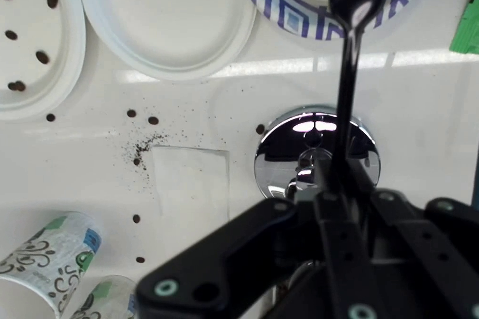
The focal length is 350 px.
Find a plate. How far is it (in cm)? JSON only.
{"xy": [172, 23], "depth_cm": 31.0}
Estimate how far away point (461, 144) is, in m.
0.34
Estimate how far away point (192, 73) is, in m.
0.32
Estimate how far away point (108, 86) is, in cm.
34.4
